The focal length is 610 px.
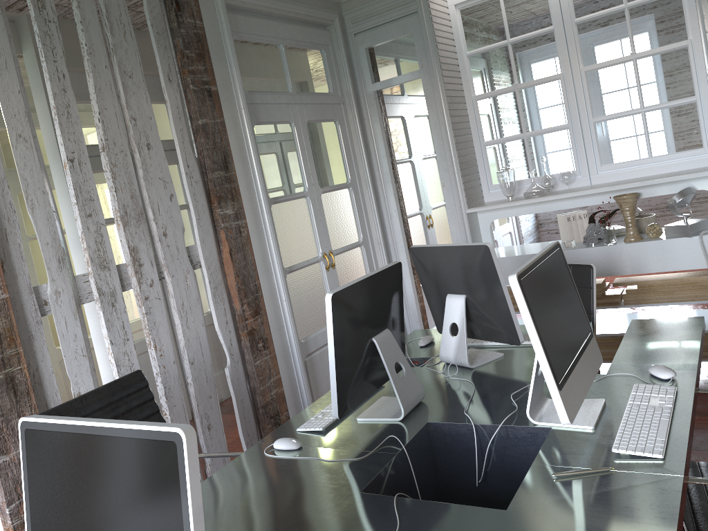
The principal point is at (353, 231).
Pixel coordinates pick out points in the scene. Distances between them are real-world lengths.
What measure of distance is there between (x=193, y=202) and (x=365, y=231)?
1571 mm

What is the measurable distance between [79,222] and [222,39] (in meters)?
1.32

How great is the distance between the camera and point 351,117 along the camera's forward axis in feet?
14.0

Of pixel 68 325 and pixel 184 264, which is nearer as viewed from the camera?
pixel 68 325

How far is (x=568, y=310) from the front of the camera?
186cm

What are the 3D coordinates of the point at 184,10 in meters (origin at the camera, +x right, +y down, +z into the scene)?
(-0.84, -1.10, 3.05)

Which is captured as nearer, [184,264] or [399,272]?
[399,272]

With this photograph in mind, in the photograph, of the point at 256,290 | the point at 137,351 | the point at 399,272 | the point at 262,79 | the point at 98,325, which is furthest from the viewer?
the point at 137,351

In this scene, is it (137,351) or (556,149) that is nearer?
(556,149)

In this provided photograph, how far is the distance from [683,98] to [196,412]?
3244 millimetres

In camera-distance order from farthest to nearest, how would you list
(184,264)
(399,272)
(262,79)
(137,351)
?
(137,351) → (262,79) → (184,264) → (399,272)

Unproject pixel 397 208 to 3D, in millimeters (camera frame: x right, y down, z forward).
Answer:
(315, -164, 4388)

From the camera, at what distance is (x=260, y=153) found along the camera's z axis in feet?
11.4

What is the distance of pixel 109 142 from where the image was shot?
8.65 ft

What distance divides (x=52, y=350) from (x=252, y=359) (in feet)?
8.00

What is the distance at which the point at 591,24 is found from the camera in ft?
12.6

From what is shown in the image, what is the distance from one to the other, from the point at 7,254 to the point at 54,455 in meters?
1.32

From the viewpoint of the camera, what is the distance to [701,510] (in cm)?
170

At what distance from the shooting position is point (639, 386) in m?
1.88

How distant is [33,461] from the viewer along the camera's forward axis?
1.18m

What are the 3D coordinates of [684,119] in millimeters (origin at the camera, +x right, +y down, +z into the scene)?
(1982, -671, 3668)

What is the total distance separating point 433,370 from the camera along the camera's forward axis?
2454 mm

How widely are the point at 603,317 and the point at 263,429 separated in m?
2.38
